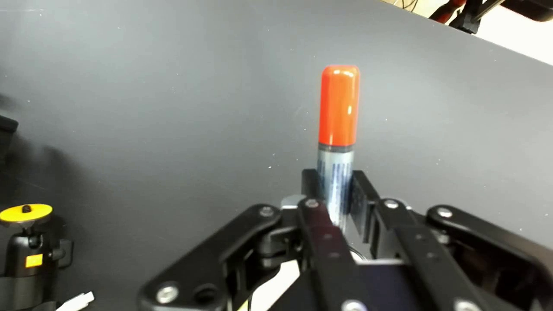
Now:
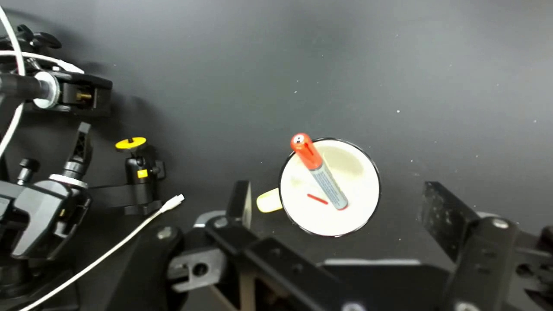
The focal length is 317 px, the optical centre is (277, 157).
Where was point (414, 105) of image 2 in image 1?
[402, 199]
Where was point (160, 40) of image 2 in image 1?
[102, 81]
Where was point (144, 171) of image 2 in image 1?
[38, 256]
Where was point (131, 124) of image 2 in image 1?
[36, 184]
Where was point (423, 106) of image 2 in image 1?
[411, 202]
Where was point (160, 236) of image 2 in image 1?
on the gripper
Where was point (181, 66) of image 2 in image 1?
[125, 117]
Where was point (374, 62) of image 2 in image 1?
[361, 146]
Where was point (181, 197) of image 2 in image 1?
[90, 296]
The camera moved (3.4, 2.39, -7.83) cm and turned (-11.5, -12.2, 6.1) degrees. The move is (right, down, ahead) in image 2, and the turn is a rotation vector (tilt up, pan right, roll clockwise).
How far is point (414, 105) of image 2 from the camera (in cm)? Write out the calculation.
Match in image 1: (402, 199)
Lens distortion: small
Without the rotation = (402, 199) rotated by (11.5, 12.2, -6.1) degrees = (489, 117)
Shift in x = 489 - 414 = 75 px
Pixels from centre = 489 - 277 = 212 px
Depth = (focal length * move right - pixels from centre * move ahead) / shift = (317 * 3.4 - 212 * (-7.83)) / 75 = (1077.8 - (-1659.96)) / 75 = 2737.76 / 75 = 36.5 cm
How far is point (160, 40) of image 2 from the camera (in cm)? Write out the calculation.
Match in image 1: (102, 81)
Lens distortion: small
Without the rotation = (102, 81) rotated by (11.5, 12.2, -6.1) degrees = (164, 36)
Shift in x = 164 - 160 = 4 px, too small to triangulate
Estimated depth ~ 40.0 cm
